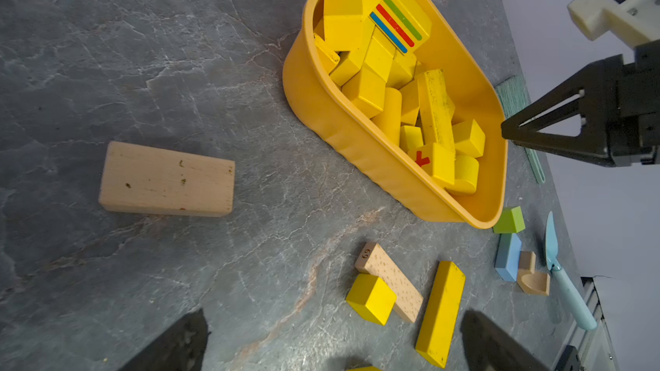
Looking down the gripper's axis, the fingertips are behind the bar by 0.11 m.
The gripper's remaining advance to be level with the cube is 0.08 m.
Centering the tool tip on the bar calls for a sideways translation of 0.11 m to the right.
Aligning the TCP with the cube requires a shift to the right.
